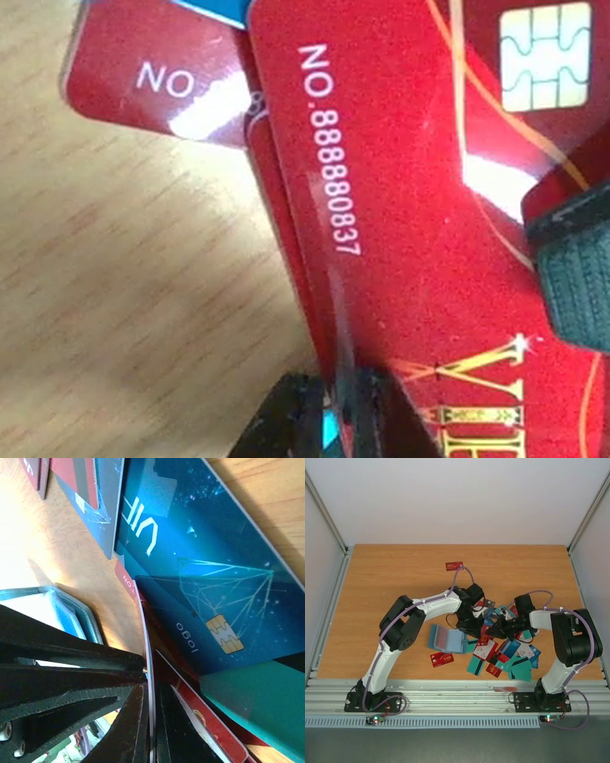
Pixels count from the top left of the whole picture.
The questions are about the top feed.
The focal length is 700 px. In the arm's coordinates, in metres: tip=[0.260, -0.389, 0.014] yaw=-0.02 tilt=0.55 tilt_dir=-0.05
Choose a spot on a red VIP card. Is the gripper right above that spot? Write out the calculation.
Red VIP card: at (482, 202)
Spot straight below the gripper: (336, 408)
Offset right in the image ≈ 0.011 m
Offset up in the image ≈ 0.034 m
Image right, in the arm's axes = (cos(yaw), sin(yaw)) = (cos(-0.02), sin(-0.02)) = (1.000, -0.020)
Image up, in the arm's axes = (-sin(yaw), cos(yaw)) = (0.020, 1.000)
Move = offset right × image right + offset up × image up = 0.011 × (1.000, -0.020) + 0.034 × (0.020, 1.000) = (0.012, 0.034) m
Goal = tip + move = (0.260, -0.389) + (0.012, 0.034) = (0.272, -0.355) m
Distance to move = √(0.012² + 0.034²) = 0.036 m
Lined up (within 0.02 m)? 0.036 ≥ 0.02, so no
